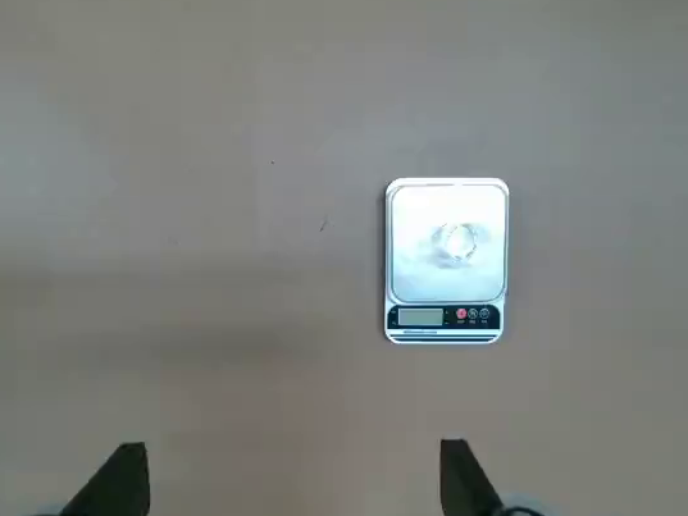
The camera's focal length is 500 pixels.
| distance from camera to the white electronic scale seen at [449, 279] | 59.9 centimeters |
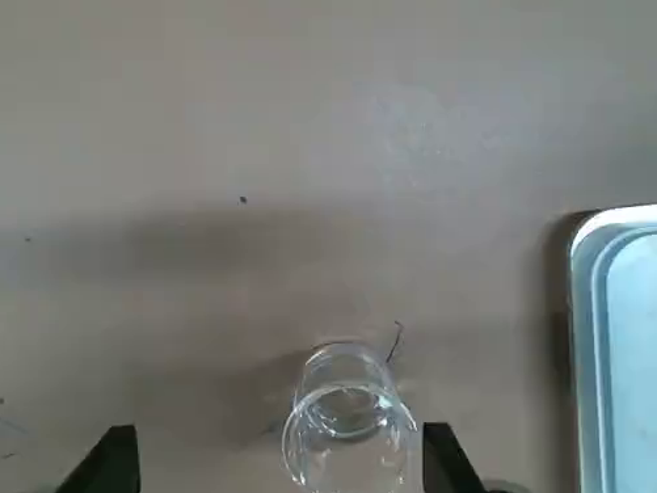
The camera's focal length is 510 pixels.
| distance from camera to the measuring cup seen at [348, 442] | 24.5 centimeters |
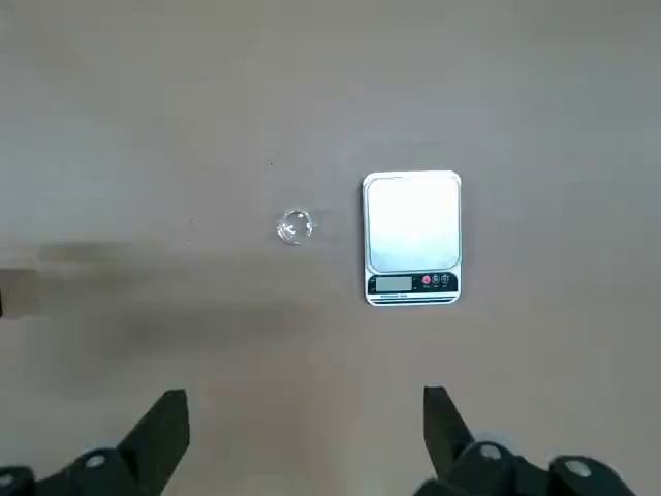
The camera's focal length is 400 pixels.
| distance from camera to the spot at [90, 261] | 62.8 centimeters |
